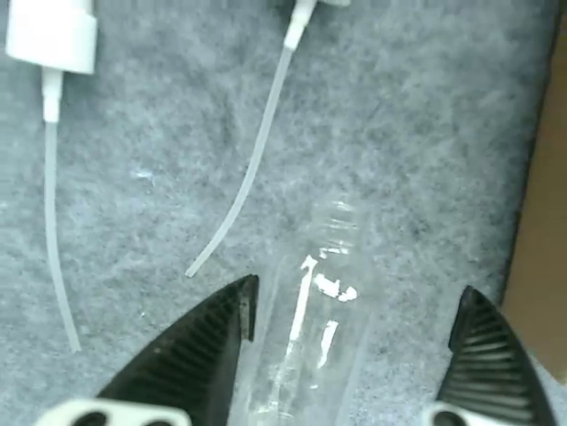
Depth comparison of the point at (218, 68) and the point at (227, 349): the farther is the point at (218, 68).
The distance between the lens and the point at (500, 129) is 5.5 inches.
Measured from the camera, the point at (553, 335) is 5.1 inches away.
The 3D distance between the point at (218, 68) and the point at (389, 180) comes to 2.8 inches.
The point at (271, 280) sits 6.2 inches from the camera.
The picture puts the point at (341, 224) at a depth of 5.9 inches.
